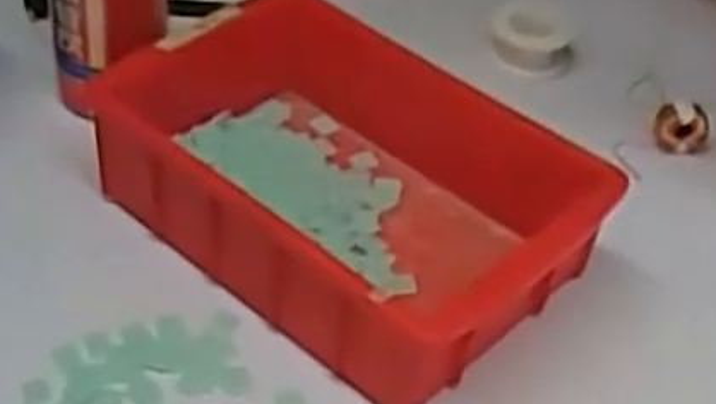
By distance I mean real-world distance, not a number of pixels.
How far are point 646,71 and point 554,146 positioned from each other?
171mm

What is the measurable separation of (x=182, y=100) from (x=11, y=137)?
0.092 meters

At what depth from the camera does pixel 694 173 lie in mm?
597

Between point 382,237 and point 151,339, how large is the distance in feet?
0.383

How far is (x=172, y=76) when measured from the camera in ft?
1.751

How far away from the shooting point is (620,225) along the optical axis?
55.6cm

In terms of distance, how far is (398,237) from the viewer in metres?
0.533

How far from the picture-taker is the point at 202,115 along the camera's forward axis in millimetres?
553

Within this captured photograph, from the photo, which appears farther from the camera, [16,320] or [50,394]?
[16,320]

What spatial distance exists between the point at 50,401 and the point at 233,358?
0.246 feet

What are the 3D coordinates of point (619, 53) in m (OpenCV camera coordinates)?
(0.144, -0.082, 0.659)

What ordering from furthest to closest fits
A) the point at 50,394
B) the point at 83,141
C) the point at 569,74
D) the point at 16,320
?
the point at 569,74 > the point at 83,141 > the point at 16,320 > the point at 50,394

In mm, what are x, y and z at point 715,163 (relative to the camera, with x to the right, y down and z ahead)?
(178, -19, 600)

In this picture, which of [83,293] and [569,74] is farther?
[569,74]

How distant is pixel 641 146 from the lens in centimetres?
60.1

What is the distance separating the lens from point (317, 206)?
0.539m

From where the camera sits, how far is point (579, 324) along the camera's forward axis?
20.32 inches

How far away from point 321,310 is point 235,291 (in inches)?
2.26

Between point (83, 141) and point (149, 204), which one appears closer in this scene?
point (149, 204)

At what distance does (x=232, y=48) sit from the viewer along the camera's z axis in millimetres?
548

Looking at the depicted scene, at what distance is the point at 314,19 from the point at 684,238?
200mm

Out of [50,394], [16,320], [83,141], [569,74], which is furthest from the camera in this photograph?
[569,74]

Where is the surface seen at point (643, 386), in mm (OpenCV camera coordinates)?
(117, 76, 489)
